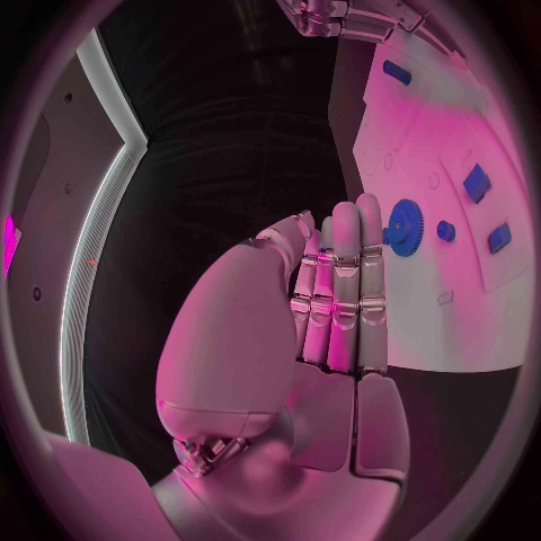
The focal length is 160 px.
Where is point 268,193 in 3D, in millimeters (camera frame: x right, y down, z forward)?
(-23, -304, 720)

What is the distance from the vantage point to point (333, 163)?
68.9 centimetres

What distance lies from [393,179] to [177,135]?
129.7 centimetres

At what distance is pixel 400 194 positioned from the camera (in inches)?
6.43

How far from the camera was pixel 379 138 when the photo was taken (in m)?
0.193

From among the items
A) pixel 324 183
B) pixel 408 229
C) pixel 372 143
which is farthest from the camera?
pixel 324 183

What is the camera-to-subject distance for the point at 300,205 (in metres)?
0.696

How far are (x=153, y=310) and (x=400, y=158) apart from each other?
1.069 metres

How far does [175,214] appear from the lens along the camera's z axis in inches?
30.80

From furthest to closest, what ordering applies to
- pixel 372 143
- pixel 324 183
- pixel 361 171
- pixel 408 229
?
pixel 324 183 → pixel 361 171 → pixel 372 143 → pixel 408 229

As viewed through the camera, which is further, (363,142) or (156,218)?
(156,218)

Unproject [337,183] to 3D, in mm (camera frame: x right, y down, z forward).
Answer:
(316, -348, 681)

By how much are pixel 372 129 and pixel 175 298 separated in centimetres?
92.6

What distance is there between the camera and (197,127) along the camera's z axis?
2.629 feet

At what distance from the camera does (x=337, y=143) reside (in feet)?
1.468

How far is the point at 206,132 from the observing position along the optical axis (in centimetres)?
79.0

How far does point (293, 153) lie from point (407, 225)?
2.384ft

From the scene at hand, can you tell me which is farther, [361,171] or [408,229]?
[361,171]

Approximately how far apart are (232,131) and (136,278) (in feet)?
3.093

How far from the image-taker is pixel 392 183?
17.9cm

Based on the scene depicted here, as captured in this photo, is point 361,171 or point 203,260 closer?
point 361,171

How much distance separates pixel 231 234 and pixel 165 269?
42.5cm

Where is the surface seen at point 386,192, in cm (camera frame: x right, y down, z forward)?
(18.4, -10.3, 20.1)
